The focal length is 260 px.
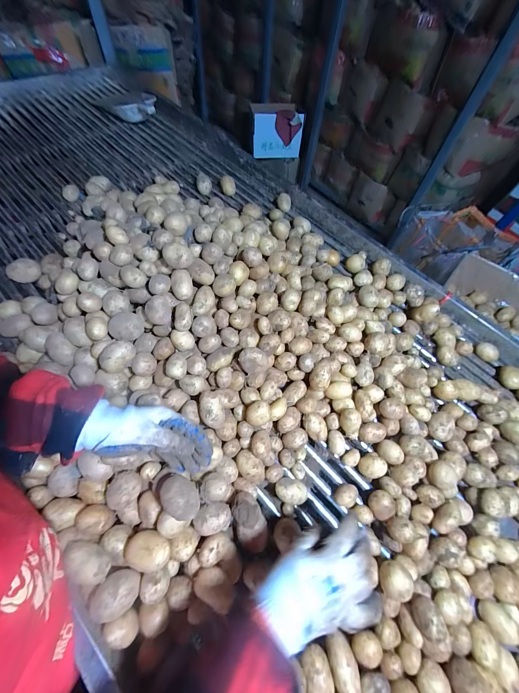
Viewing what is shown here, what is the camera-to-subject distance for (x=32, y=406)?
29.4cm

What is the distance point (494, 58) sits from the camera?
103.3cm

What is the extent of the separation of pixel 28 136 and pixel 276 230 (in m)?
0.99

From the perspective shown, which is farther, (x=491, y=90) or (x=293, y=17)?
(x=293, y=17)

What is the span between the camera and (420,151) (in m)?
1.45

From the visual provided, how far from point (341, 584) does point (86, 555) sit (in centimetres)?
33.9

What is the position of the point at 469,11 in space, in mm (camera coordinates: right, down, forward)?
(829, -1322, 1030)

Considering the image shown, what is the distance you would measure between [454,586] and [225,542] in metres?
0.38

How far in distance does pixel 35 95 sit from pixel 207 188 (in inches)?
34.29

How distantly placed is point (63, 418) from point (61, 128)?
1.24 m

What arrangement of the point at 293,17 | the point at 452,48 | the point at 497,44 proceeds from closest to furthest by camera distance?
the point at 497,44, the point at 452,48, the point at 293,17

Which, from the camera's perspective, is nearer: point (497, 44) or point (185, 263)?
point (185, 263)

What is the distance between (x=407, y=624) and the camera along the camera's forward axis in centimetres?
39.0

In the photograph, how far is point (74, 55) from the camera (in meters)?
1.14

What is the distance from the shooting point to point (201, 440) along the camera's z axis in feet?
1.17

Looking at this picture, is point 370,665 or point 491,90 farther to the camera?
point 491,90

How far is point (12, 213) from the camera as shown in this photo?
73.9cm

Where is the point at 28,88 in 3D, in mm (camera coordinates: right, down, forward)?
(-897, -1002, 1014)

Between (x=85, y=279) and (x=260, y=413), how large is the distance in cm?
41.2

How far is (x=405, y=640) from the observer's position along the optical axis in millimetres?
383

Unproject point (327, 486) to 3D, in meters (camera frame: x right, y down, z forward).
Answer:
(0.131, 0.270, 0.503)

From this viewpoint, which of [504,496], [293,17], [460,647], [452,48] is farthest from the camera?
[293,17]

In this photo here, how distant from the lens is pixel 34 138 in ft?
3.05
